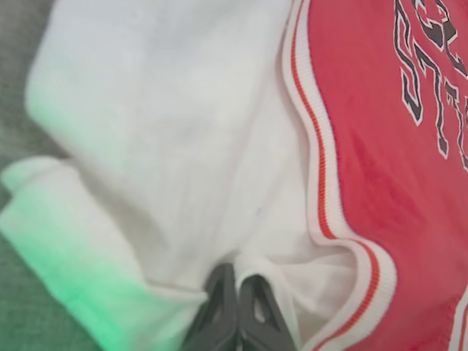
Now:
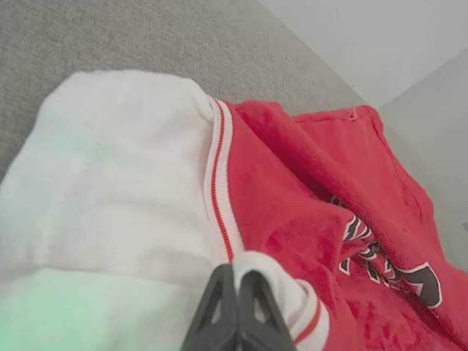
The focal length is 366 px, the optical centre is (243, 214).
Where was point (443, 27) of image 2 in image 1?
out of view
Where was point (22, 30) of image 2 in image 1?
out of view
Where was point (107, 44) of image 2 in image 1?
out of view
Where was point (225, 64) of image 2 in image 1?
out of view
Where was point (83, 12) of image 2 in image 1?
out of view
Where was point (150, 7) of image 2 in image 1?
out of view
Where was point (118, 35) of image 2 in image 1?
out of view
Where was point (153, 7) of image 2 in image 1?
out of view
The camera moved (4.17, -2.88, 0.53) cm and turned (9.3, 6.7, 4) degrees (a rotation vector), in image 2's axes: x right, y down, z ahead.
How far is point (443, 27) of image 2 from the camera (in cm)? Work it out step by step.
Same point in image 1: out of view, so can't triangulate
Estimated depth ≈ 63.4 cm
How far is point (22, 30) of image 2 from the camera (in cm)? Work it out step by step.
Same point in image 1: out of view, so can't triangulate
Estimated depth ≈ 13.3 cm
